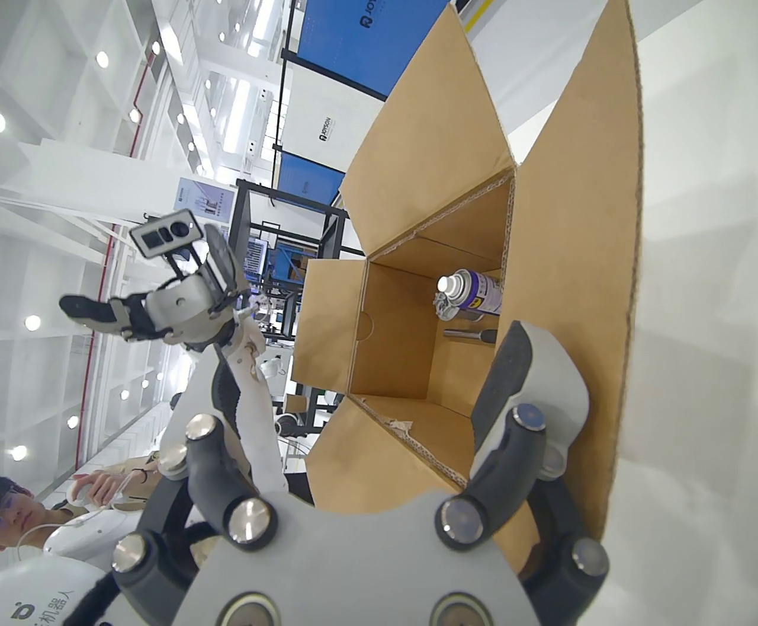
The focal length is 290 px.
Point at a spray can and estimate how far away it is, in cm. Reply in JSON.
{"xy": [469, 290], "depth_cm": 32.9}
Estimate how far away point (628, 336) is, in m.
0.084
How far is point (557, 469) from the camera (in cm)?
7.3
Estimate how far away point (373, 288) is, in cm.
49.8
